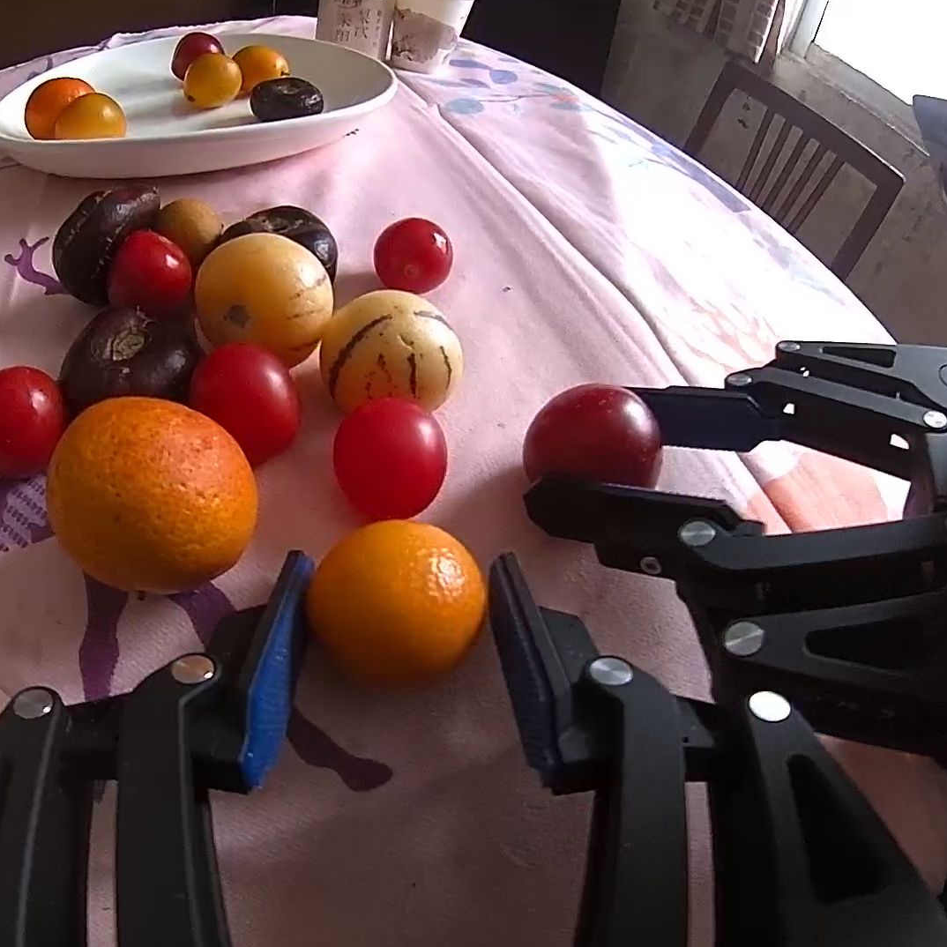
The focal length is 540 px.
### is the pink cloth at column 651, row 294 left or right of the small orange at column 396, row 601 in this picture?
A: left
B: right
B

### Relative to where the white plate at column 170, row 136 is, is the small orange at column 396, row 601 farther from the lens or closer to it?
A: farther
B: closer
B

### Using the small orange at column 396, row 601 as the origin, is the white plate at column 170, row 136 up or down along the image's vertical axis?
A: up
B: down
A

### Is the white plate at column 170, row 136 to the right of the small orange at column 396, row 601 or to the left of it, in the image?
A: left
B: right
A

